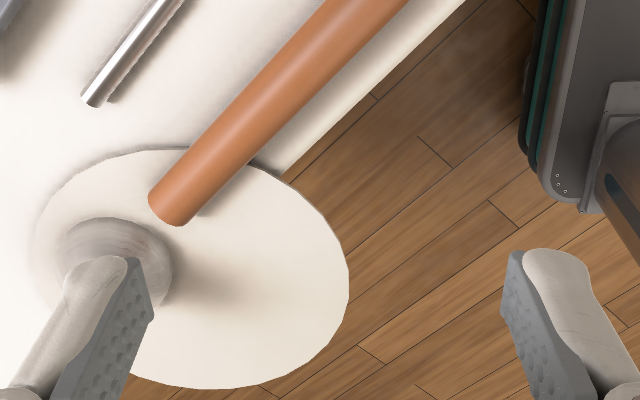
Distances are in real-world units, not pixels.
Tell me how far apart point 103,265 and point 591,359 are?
0.09 meters

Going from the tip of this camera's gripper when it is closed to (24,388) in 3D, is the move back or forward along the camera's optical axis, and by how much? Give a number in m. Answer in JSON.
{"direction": "back", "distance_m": 0.029}

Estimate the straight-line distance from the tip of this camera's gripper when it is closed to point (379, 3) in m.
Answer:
0.26

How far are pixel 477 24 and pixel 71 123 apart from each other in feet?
3.37

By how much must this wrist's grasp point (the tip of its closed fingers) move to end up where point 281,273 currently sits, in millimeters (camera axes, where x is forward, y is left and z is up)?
(367, 32, -44)

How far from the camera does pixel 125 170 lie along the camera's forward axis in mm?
434

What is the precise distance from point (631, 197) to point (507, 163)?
46.6 cm

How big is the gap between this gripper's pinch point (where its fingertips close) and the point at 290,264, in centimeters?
36.4

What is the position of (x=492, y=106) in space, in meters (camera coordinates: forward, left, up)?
(1.363, -0.392, 0.213)

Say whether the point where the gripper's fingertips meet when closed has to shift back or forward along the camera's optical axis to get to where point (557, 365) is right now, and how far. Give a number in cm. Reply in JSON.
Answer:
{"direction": "back", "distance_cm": 2.8}

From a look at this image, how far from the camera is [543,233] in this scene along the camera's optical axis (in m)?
1.56

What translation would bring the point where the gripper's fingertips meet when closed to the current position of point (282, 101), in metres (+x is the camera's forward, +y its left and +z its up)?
(0.254, 0.024, 0.077)

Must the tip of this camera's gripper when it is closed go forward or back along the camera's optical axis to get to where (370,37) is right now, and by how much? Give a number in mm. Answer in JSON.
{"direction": "forward", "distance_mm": 238}

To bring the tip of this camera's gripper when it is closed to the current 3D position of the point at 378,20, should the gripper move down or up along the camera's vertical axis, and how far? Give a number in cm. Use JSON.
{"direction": "up", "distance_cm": 12.0}

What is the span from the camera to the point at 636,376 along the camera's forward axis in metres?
0.09

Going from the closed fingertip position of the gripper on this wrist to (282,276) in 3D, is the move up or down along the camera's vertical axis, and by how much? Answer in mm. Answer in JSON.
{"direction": "down", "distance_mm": 46}

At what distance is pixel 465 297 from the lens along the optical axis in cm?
168.7

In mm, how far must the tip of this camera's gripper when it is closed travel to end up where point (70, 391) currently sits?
50

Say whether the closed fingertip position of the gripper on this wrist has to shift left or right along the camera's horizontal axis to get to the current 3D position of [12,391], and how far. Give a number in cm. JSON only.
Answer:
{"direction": "left", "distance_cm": 4.6}

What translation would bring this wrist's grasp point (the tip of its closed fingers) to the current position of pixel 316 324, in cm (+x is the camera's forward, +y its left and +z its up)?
(39.8, 0.4, -9.1)
